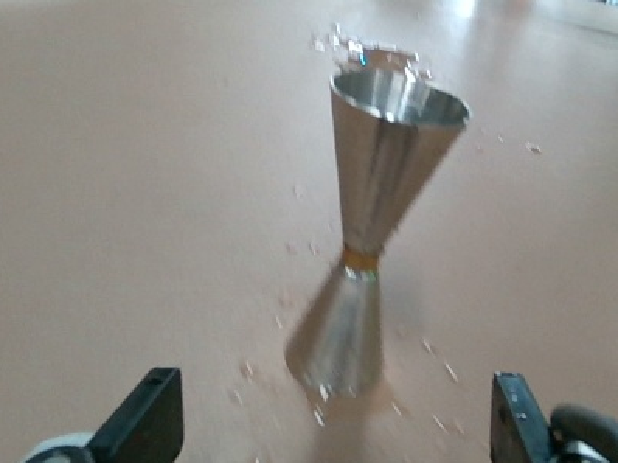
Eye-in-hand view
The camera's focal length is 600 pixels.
If you want to line up with the jigger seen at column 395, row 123, is it a left or a right move? Format: JSON -> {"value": "right"}
For the gripper to line up with the jigger, what vertical move in the end effector's frame is needed? Give it in mm. Format: JSON Use signs: + is down. -> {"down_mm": -78}
